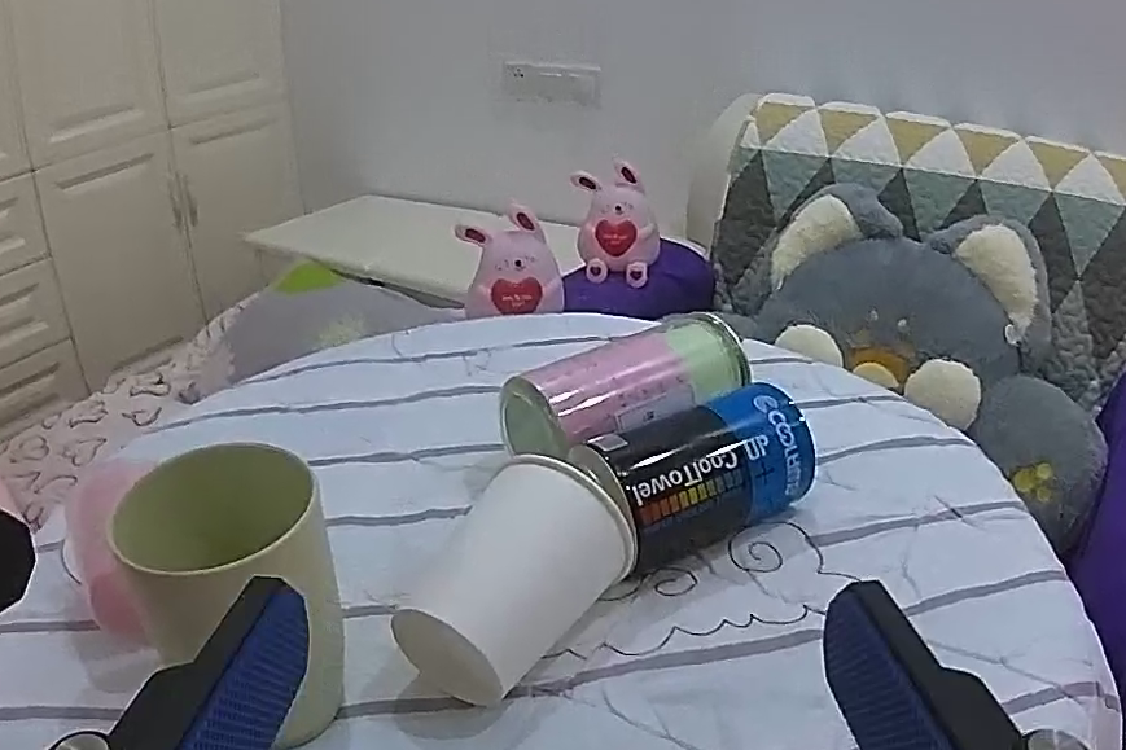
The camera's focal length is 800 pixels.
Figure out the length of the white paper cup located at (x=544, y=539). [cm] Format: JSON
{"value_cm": 10.1}
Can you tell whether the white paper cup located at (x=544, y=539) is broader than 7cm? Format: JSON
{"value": false}
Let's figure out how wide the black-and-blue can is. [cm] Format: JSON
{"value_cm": 6.0}
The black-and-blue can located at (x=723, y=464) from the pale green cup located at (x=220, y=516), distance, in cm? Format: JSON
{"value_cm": 21.3}
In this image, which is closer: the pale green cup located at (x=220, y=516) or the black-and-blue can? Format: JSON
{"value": "pale green cup"}
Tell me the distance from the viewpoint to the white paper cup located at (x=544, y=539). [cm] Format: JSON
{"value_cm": 30.4}
